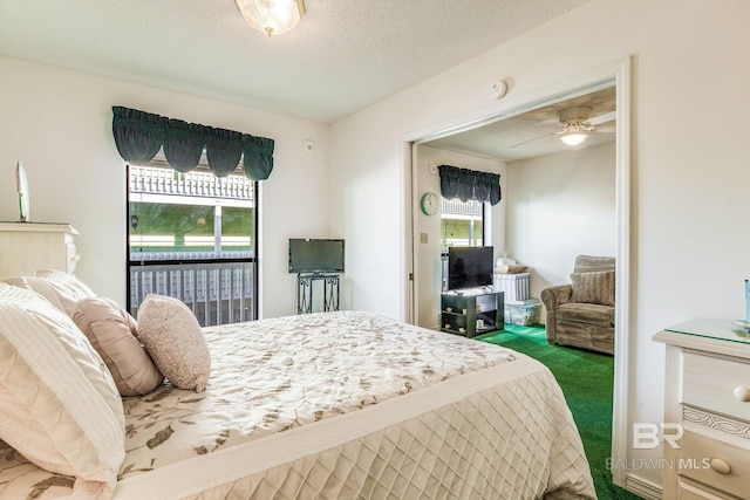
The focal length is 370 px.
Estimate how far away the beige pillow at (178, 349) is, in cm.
127.2
